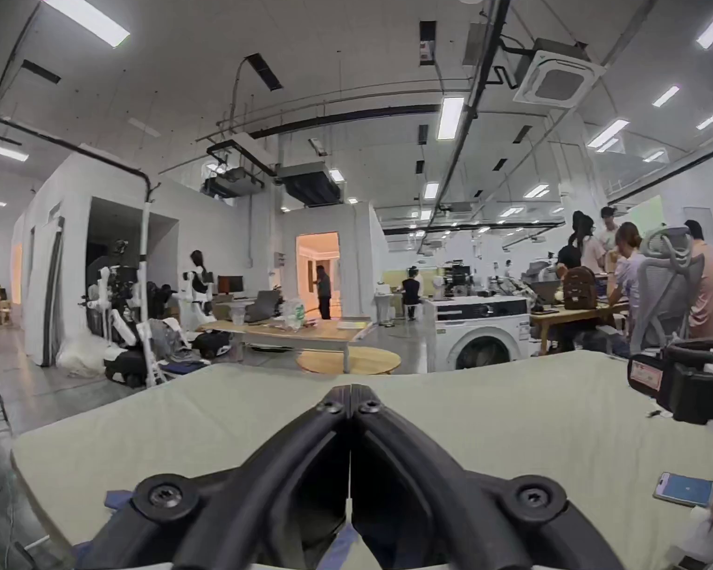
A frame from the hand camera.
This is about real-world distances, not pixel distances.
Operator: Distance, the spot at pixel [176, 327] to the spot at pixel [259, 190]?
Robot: Approx. 4.81 metres
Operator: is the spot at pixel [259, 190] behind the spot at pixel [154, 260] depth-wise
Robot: Yes
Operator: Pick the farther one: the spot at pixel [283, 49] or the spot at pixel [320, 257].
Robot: The spot at pixel [320, 257]
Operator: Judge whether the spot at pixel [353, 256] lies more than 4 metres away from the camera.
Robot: Yes
